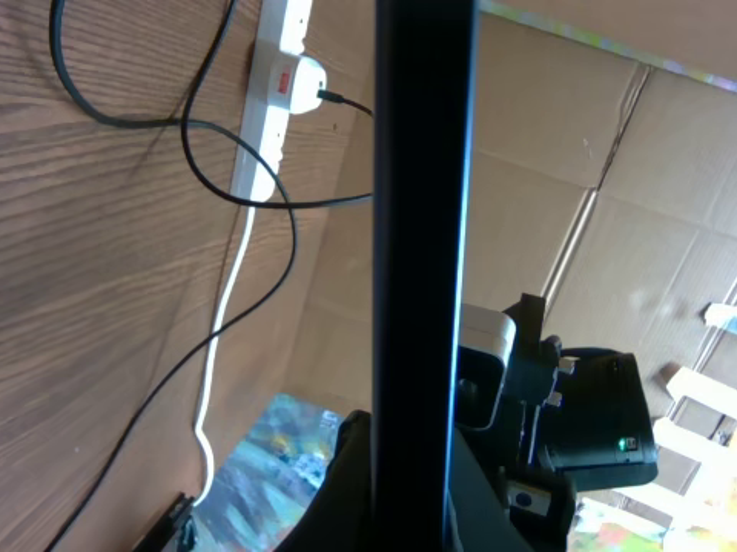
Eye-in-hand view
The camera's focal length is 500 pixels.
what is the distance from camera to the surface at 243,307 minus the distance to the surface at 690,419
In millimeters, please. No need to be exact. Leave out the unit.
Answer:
-267
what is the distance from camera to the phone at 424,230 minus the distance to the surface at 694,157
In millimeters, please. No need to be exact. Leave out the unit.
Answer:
-747
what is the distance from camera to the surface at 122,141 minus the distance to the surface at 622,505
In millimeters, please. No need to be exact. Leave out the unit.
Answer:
-671
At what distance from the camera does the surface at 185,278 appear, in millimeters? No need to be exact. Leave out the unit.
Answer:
474
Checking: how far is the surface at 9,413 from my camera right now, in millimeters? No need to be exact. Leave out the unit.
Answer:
312
